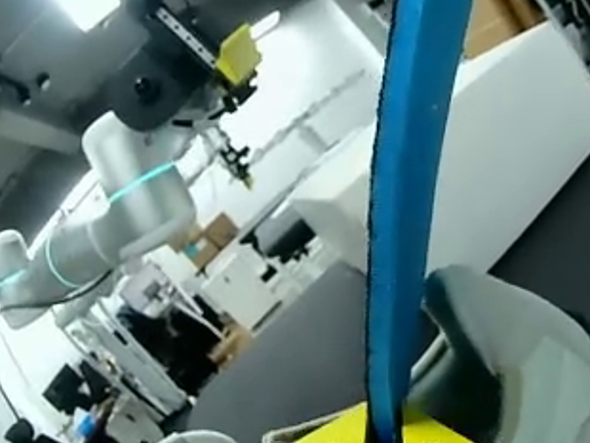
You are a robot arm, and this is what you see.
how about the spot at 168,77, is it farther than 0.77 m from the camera no
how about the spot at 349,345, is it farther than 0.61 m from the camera no
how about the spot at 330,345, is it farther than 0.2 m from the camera yes
